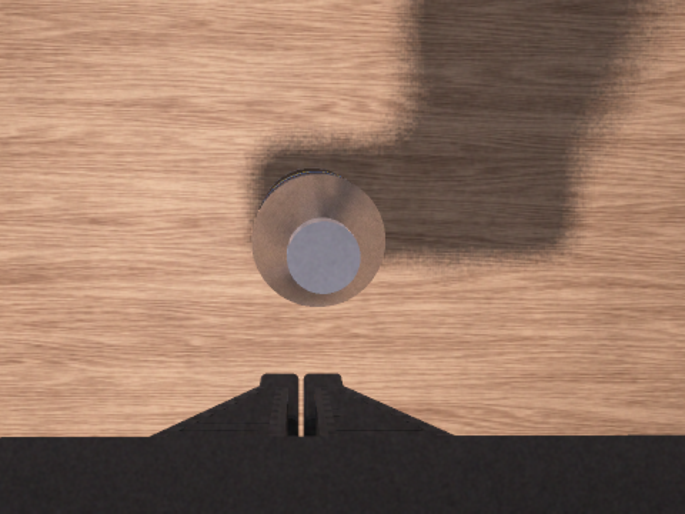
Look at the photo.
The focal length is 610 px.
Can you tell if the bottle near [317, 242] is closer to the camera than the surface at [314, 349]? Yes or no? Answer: yes
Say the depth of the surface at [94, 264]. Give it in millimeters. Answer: 373 millimeters.
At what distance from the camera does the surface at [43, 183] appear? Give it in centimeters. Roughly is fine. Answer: 36 centimeters.
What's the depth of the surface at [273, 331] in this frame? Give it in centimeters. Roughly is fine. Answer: It's about 39 centimeters away.
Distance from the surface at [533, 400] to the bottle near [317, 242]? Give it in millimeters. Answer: Approximately 242 millimeters.
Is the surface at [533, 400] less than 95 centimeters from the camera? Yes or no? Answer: yes
